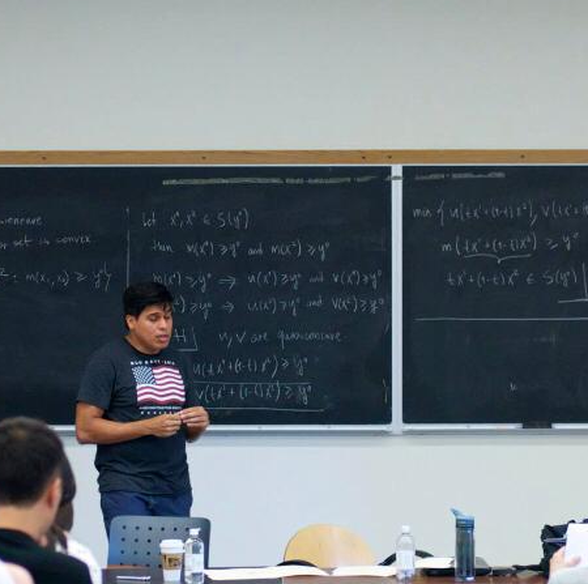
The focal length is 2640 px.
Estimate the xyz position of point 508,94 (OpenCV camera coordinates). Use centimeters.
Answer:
(101, -93, 1244)

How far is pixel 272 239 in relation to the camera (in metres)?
12.4

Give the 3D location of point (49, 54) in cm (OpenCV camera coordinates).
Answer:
(-115, -112, 1247)

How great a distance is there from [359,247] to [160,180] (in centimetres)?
99

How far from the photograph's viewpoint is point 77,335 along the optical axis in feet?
40.6

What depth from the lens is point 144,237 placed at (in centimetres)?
1240

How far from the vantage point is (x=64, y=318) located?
1238 cm

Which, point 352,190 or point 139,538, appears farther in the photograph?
point 352,190

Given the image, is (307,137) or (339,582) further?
(307,137)

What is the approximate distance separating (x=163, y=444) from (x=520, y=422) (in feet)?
7.50

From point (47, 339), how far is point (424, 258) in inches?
70.9

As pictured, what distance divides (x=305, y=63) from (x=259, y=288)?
108cm

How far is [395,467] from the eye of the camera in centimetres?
1241

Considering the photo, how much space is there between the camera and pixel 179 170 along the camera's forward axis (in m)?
12.4

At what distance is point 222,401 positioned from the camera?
1236cm

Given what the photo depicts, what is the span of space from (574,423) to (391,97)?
5.78 ft

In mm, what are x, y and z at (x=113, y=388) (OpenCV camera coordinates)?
(-727, 388, 10621)

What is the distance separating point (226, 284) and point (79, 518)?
1.32 m

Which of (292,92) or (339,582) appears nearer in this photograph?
(339,582)

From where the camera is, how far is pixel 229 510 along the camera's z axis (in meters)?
12.4

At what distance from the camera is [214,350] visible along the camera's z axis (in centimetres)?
1238
